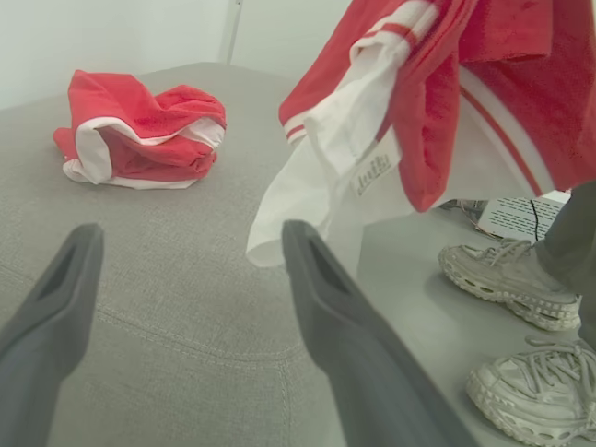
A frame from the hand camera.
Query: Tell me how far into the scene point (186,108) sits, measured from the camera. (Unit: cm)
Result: 41.8 centimeters
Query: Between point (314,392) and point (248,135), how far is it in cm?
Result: 39.0 centimeters
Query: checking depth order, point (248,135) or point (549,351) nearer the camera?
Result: Point (248,135)
